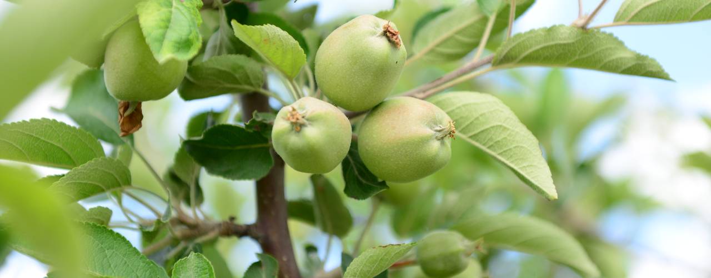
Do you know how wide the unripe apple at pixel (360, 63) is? 3.9 centimeters
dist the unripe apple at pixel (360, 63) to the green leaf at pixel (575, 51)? 10.9 centimeters
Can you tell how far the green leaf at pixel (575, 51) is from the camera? 45.4 centimeters
